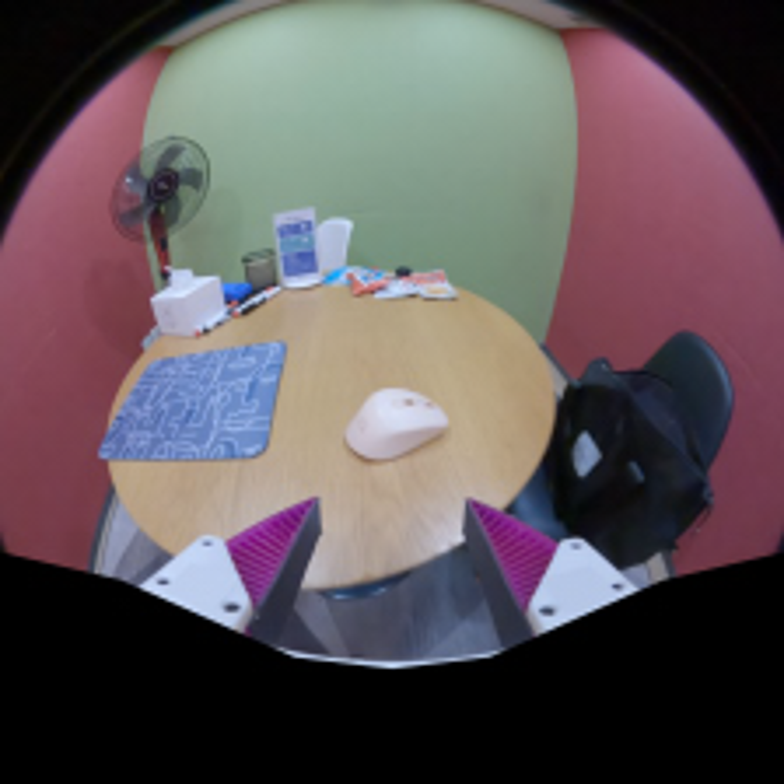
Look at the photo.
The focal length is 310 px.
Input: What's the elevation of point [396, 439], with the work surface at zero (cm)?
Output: It's 2.5 cm up.
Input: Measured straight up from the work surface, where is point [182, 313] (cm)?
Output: It's 5.6 cm up.
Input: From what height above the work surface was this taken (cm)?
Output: It's 26.3 cm up.
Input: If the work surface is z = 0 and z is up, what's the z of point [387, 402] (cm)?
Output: It's 4.8 cm up.
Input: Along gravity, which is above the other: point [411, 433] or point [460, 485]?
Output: Point [411, 433] is higher.
